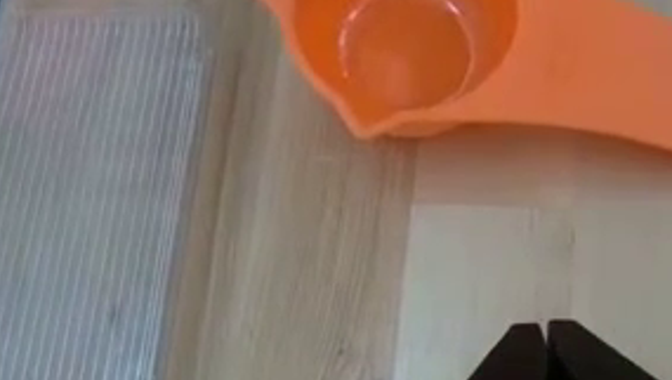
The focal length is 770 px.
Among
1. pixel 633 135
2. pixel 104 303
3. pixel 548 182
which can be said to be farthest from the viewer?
pixel 104 303

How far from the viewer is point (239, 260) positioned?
0.212 metres

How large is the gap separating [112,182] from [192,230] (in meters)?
0.029

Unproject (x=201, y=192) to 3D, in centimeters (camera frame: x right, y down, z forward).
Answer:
(-3.6, 0.1, 22.1)

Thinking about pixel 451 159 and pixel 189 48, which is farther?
pixel 189 48

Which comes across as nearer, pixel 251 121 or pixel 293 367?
pixel 293 367

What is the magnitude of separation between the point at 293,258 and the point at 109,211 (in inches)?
2.21

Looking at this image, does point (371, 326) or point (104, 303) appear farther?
point (104, 303)

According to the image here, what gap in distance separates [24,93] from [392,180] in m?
0.117

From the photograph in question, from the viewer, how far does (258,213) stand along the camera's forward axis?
215 mm

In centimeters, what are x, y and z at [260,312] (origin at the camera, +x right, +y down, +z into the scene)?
(-1.9, 3.2, 20.5)

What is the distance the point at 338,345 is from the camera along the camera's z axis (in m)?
0.197

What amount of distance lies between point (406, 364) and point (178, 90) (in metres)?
0.105

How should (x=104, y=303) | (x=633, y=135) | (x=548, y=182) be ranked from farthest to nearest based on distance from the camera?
(x=104, y=303) → (x=548, y=182) → (x=633, y=135)

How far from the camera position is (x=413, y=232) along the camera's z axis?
0.659 feet

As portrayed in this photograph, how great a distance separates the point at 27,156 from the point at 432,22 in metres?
0.124

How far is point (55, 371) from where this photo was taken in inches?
8.50

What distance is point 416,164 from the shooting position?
20.7 centimetres

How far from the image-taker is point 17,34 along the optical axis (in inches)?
10.05

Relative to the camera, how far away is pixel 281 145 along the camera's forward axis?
219 mm

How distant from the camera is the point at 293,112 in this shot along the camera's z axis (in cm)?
22.2

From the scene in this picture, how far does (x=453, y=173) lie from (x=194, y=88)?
81 millimetres

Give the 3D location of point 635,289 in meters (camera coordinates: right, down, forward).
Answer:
(0.074, 0.025, 0.180)
